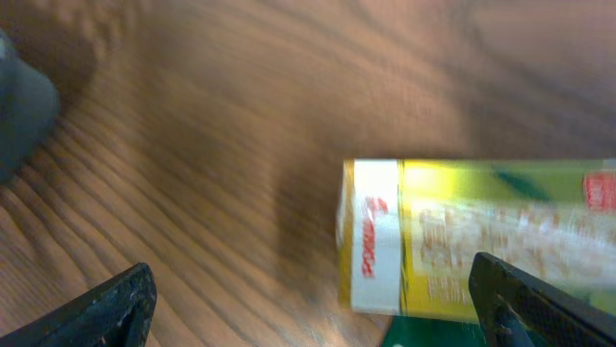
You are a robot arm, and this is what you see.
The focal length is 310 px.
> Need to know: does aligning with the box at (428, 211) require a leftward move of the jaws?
Nope
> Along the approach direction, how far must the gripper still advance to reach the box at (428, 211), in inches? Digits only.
1.1
